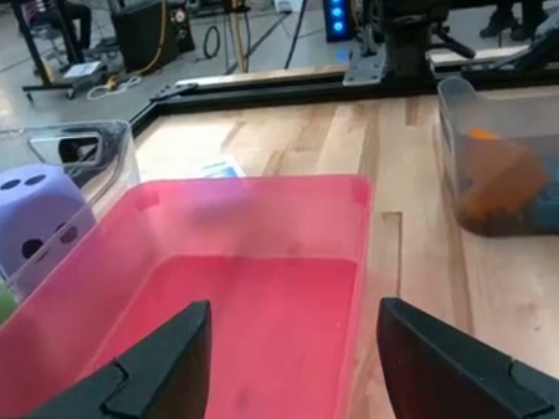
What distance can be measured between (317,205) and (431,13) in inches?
14.77

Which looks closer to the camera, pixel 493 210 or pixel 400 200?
pixel 493 210

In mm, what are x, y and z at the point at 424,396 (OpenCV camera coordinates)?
(25, 33, 83)

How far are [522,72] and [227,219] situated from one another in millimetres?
436

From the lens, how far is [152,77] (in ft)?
13.961

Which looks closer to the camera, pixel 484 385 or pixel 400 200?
pixel 484 385

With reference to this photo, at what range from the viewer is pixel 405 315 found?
0.315ft

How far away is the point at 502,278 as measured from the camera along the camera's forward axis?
321 millimetres

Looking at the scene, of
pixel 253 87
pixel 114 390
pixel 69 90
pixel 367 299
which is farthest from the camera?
pixel 69 90

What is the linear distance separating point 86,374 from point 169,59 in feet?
15.709

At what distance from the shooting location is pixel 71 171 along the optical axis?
0.404m

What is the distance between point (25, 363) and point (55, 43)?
5285mm

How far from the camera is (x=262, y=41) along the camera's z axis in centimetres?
394.0

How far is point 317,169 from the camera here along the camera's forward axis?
19.59 inches

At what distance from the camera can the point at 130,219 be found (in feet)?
1.165

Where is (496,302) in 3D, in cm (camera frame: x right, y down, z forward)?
(13.6, 5.9, 30.3)

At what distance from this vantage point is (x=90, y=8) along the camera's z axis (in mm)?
4633

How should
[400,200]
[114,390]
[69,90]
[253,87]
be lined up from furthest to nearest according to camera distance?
[69,90]
[253,87]
[400,200]
[114,390]

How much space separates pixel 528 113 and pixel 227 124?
0.366 metres

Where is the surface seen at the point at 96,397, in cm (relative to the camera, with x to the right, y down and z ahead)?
(-2.4, 2.5, 6.0)

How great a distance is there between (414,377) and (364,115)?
542 mm

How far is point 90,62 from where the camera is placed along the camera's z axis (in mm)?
4590

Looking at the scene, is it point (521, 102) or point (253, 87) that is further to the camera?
point (253, 87)
